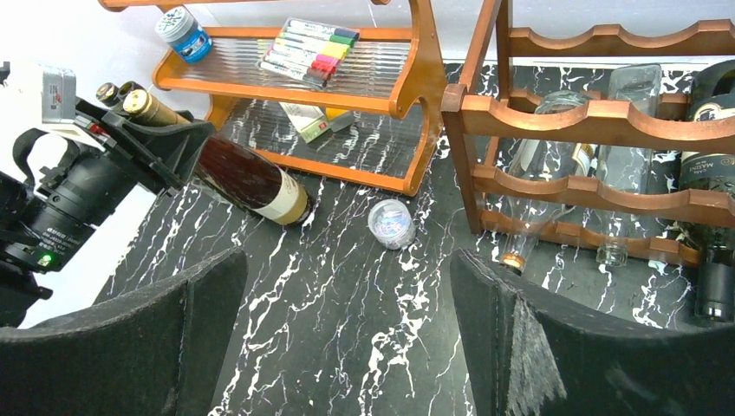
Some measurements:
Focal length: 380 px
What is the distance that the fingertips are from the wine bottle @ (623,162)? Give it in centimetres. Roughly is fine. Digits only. 42
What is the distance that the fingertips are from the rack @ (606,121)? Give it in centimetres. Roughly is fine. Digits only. 23
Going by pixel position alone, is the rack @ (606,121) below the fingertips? no
